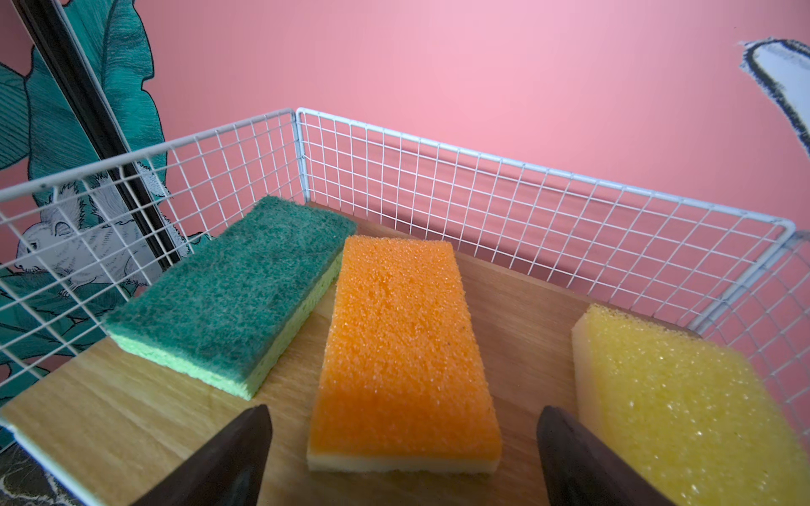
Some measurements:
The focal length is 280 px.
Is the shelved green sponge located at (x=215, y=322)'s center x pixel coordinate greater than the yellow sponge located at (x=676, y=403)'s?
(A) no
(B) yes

A

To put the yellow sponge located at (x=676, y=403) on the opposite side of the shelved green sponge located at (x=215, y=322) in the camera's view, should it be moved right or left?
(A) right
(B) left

B

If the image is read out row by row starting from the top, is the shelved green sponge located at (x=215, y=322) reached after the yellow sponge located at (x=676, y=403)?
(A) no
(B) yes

A

